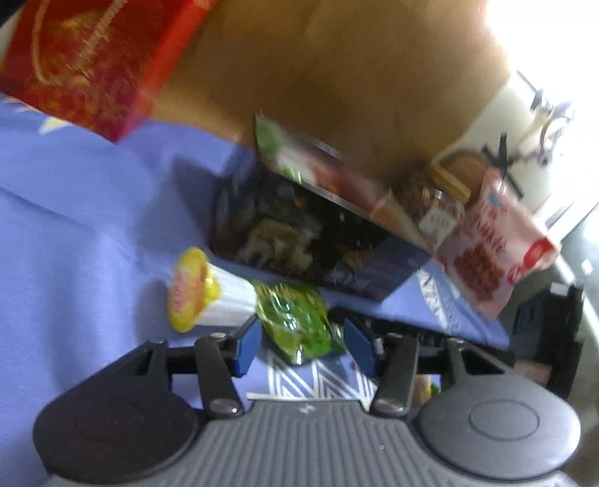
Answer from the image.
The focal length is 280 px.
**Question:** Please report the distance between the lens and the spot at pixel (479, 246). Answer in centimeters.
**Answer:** 45.0

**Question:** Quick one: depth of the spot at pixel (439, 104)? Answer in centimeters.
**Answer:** 33.8

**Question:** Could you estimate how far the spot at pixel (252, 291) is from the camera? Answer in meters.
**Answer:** 0.161

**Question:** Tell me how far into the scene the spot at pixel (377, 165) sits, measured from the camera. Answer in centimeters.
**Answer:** 42.0

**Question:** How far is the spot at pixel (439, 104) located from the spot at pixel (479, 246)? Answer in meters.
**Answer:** 0.267

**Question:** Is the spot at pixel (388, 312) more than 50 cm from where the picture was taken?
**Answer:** no

